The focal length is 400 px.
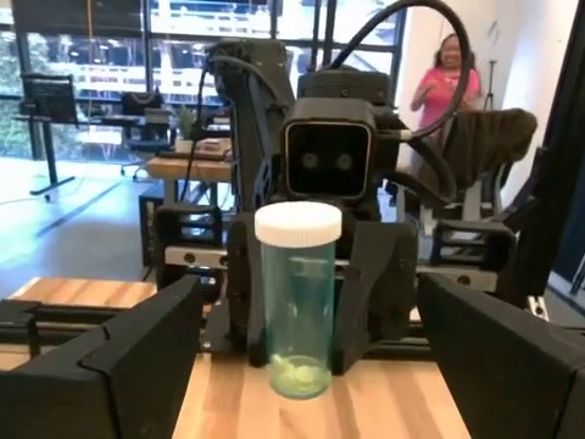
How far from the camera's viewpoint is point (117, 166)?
405.4 cm

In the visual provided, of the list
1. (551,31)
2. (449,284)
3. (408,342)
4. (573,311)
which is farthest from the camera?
(551,31)

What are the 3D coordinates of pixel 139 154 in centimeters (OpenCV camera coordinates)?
(-157.4, -67.0, 398.4)

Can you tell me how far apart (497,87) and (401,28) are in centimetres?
113.6

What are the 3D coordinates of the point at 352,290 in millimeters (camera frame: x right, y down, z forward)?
(24, 28, 156)

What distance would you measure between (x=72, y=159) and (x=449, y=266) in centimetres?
451.8

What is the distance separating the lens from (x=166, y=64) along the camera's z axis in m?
3.783

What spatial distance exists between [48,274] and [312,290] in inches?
102.04

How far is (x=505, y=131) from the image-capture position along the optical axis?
2.128 m

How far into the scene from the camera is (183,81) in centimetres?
382.9

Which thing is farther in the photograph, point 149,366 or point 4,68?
point 4,68

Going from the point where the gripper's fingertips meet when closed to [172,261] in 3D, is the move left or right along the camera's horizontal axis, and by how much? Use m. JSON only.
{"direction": "left", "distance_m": 0.071}

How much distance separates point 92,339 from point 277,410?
1.412ft

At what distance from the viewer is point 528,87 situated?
12.557 ft

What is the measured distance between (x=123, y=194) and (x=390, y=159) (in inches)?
157.82

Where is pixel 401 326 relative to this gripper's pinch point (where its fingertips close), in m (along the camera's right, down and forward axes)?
(0.046, 0.030, 0.078)

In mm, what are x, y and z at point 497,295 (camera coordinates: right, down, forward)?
(103, 38, 203)

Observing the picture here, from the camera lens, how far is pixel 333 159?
0.205 meters

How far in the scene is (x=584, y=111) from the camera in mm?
459

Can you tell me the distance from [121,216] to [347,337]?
342.1cm

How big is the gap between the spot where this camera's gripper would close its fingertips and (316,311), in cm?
1.5

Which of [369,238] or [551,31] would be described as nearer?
[369,238]

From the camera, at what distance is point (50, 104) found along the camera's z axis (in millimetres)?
3471

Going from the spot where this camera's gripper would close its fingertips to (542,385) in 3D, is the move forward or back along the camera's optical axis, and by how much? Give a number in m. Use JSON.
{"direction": "back", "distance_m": 0.045}

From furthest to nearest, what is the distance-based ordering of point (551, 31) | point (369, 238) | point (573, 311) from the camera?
1. point (551, 31)
2. point (573, 311)
3. point (369, 238)

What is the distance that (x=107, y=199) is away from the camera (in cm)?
363.1
